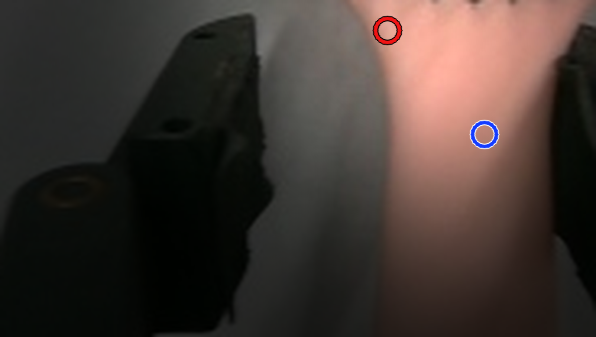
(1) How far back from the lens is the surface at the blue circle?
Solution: About 8.3 centimetres.
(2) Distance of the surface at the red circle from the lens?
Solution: 8.6 centimetres from the camera.
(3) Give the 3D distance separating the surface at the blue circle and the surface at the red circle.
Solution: Just about 1.7 centimetres.
